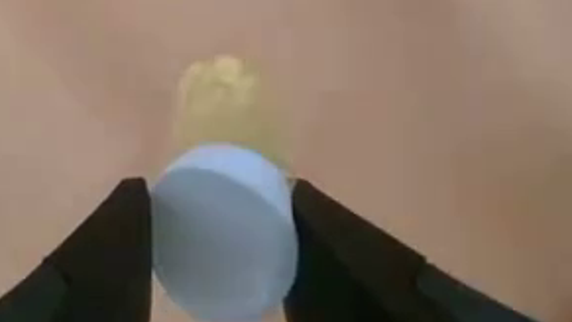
**Ranking point 75,63 and the small pale-capped bottle near 225,226 by distance from the camera, which comes out farther?**
point 75,63

**Looking at this photo, what's the depth of point 111,6? Use cm.**
22.3

**distance from camera to point 466,26? Use cm.**
27.0

**Depth estimate for point 539,264, please. Use cm.**
30.7

**Estimate the distance between the camera and point 457,309. Use cm.**
7.0

**How much distance separates the camera from point 370,175? Use cm.**
27.2

**How far away from the viewer does point 486,224 sit? Use cm.**
29.4

